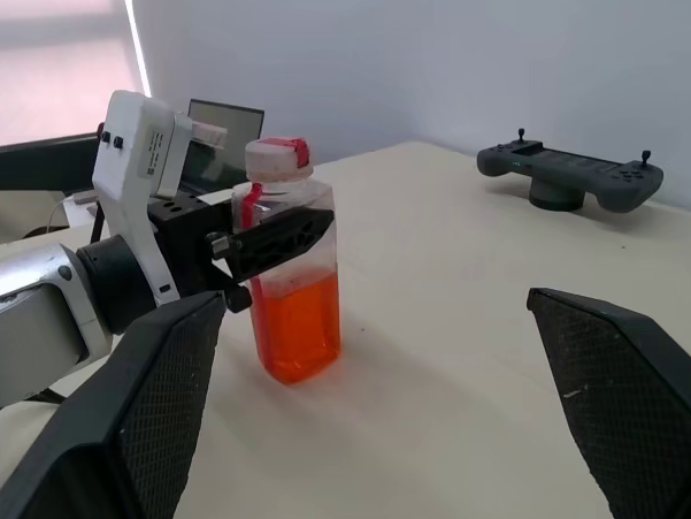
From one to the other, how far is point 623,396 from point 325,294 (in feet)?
0.81

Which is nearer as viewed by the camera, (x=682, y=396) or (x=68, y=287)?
(x=682, y=396)

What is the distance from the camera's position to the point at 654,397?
65 mm

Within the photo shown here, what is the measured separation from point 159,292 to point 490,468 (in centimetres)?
19.9

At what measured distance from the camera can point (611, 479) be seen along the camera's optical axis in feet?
0.24

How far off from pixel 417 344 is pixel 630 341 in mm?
278

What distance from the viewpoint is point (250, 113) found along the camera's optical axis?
3.189 feet

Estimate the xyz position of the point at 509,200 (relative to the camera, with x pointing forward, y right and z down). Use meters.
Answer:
(0.599, 0.216, -0.077)

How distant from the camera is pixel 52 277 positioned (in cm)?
19.5

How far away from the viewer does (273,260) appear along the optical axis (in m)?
0.26

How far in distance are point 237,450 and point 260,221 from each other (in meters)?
0.14

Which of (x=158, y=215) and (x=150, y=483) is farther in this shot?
(x=158, y=215)

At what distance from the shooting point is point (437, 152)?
807 mm

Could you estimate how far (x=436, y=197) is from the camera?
62.1 cm

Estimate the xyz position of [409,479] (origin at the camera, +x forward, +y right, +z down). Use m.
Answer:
(0.243, 0.035, 0.119)

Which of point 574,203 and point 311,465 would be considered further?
point 574,203

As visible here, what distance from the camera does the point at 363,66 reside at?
0.92 meters
